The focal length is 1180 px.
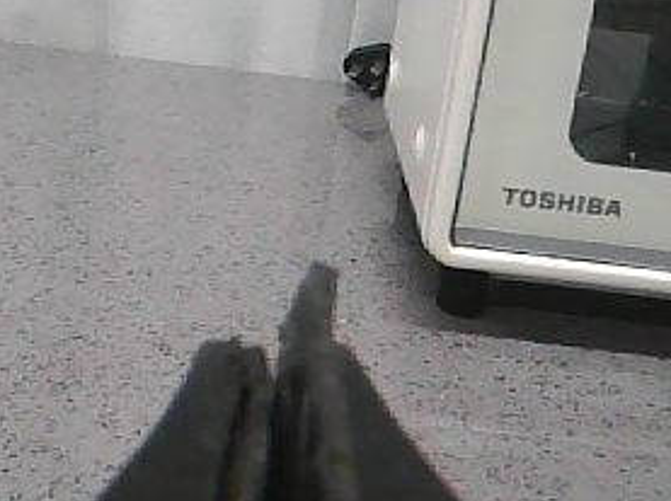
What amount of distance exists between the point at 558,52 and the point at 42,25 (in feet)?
1.52

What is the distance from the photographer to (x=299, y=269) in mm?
464

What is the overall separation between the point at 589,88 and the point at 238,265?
0.495 feet

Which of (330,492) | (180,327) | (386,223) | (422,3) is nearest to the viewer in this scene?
(330,492)

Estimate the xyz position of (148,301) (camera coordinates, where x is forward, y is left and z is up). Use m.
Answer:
(0.418, 0.066, -0.018)

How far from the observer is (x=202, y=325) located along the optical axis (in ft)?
1.33

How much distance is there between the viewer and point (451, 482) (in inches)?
13.12

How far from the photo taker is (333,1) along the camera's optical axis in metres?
0.77

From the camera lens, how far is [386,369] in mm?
392

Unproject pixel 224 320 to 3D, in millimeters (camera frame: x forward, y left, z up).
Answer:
(411, 39, -24)

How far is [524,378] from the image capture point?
15.79 inches

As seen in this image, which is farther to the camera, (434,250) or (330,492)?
(434,250)

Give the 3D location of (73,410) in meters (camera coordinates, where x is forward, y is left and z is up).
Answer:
(0.340, 0.074, -0.045)

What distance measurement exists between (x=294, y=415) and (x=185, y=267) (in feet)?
1.12

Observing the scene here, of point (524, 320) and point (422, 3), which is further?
point (422, 3)

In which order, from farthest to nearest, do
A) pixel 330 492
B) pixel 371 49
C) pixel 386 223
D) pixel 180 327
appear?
pixel 371 49, pixel 386 223, pixel 180 327, pixel 330 492

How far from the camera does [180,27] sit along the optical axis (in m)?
0.77

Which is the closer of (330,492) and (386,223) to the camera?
(330,492)

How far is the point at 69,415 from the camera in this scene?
33.7 centimetres

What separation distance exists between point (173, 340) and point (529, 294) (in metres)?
0.14

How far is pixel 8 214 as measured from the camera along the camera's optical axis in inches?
18.76

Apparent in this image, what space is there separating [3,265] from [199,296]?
73 mm

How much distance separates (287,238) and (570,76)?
15.2cm
